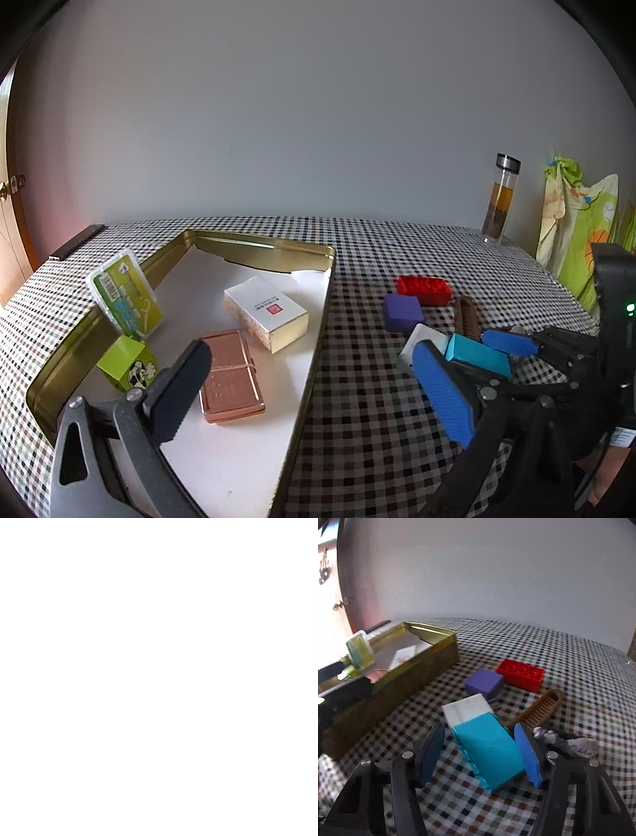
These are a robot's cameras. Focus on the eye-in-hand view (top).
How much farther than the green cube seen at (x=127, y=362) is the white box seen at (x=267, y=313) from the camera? 2.6 in
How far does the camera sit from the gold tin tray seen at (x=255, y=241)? 10.9 in
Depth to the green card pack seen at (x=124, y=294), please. 6.3 in
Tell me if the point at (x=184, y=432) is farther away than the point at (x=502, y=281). No
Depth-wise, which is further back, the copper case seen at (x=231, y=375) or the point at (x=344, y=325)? The point at (x=344, y=325)
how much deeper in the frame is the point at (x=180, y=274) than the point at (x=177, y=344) 2.9 in
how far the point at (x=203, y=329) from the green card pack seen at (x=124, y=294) 3.2 in
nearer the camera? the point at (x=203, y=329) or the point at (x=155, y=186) The point at (x=203, y=329)
